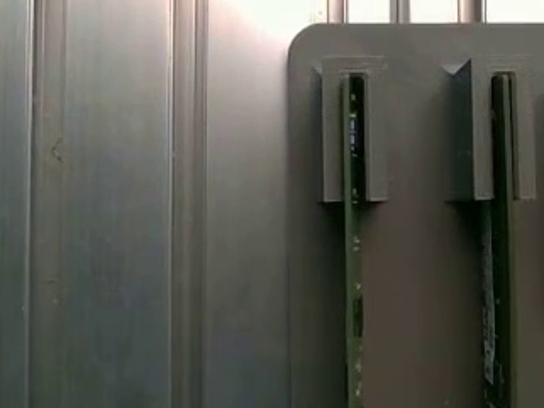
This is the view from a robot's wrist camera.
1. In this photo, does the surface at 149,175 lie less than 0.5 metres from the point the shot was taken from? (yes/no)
Yes
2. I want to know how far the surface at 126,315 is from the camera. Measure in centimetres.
19.3 centimetres
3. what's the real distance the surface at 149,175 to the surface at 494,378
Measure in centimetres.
10.8 centimetres
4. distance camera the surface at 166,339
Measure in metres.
0.192 metres
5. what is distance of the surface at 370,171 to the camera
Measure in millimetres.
158 millimetres
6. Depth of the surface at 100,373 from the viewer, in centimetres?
19.3 centimetres
